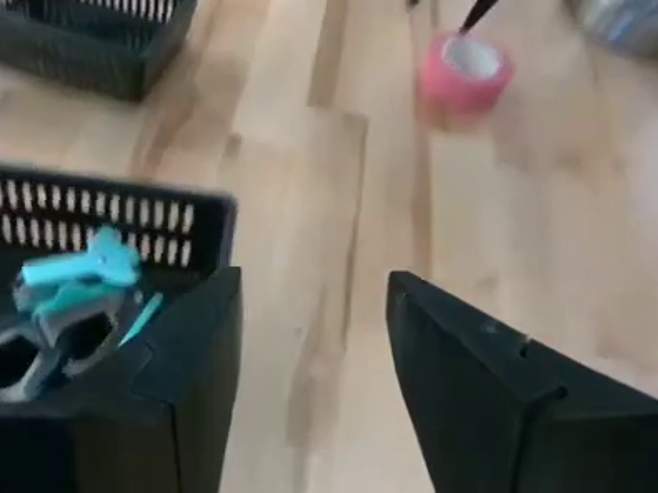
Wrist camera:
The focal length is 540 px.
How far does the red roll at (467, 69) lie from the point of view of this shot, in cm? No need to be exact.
40 cm
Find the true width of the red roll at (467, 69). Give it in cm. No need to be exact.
6 cm
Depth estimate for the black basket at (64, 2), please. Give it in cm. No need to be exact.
40 cm
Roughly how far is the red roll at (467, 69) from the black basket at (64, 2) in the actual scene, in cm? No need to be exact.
31 cm
